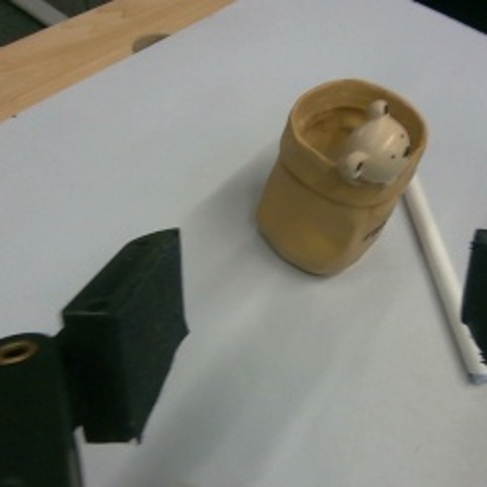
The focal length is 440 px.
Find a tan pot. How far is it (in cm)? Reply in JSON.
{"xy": [321, 214], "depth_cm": 21.8}
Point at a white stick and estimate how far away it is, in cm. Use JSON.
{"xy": [443, 274], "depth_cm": 25.8}
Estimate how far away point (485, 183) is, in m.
0.327
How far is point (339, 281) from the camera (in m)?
0.255
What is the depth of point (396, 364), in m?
0.231
